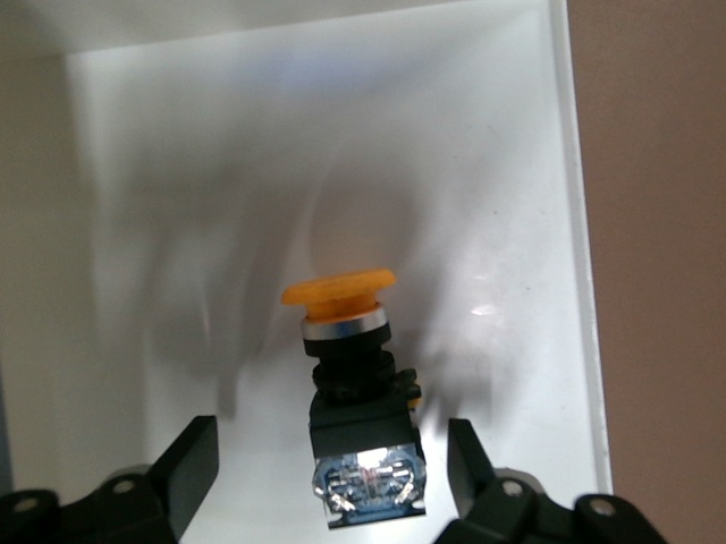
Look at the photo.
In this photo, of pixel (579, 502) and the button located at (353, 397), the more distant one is the button located at (353, 397).
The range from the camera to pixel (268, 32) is 0.172 m.
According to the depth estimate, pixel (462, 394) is 0.170 m from the camera.
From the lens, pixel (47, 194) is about 0.177 m away.
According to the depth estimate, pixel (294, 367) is 0.173 m from the camera.
